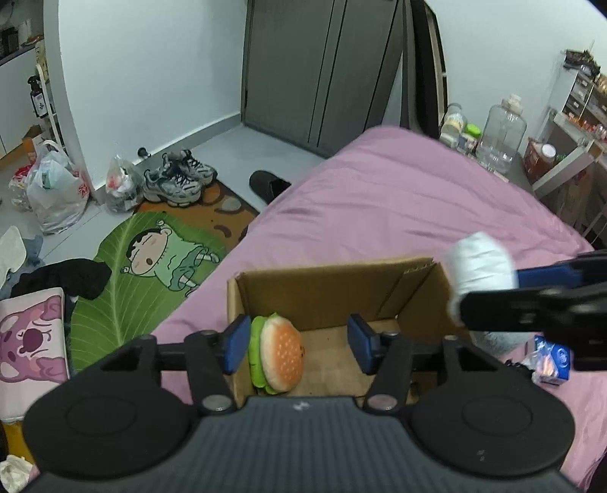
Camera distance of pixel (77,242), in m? approximately 0.822 meters
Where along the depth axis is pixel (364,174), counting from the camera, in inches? approximately 16.9 inches
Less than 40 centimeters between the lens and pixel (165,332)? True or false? true
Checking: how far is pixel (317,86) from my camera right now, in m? approximately 1.151 meters
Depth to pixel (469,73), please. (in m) approximately 0.759 meters
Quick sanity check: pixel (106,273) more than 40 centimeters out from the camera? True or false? true
